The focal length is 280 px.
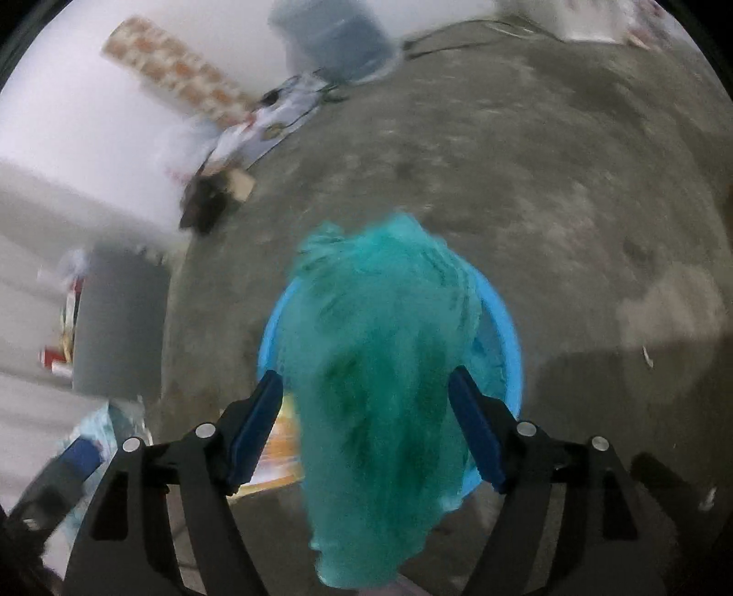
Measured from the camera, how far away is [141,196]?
803mm

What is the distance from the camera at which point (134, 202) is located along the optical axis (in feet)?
2.551

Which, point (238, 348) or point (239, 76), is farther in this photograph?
point (239, 76)

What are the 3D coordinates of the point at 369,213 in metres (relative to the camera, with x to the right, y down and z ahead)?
(0.013, -0.176, 0.536)

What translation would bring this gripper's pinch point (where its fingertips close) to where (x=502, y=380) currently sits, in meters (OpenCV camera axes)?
(0.093, 0.015, 0.040)

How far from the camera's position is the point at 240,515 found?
549 mm

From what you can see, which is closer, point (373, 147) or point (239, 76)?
point (373, 147)

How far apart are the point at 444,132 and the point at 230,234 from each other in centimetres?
67.8

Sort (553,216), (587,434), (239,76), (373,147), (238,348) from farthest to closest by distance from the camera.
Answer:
(239,76) → (238,348) → (373,147) → (553,216) → (587,434)

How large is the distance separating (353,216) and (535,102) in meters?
0.477

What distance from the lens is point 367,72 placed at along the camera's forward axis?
64.8 centimetres

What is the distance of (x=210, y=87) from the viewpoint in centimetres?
67.8

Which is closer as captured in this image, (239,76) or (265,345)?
(265,345)

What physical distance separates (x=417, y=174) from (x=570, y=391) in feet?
1.506

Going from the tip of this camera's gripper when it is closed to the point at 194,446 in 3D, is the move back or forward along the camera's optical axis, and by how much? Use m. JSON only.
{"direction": "back", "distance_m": 0.063}

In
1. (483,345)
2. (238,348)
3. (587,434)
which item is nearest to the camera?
(483,345)

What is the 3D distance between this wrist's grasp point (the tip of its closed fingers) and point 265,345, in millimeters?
185

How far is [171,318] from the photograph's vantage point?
0.934 meters

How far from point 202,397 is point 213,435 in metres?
0.799

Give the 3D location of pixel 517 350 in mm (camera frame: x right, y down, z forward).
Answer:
(100, 31, 163)

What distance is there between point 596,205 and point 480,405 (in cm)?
44.4

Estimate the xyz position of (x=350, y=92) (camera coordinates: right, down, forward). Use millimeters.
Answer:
(-39, -645, 692)

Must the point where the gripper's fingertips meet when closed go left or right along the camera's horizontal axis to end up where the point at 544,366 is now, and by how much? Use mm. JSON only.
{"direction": "right", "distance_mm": 251}

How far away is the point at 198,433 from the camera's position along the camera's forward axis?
72mm

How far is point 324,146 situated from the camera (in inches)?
26.44

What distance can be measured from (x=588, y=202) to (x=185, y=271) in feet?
4.035

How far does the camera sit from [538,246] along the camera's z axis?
0.362 meters
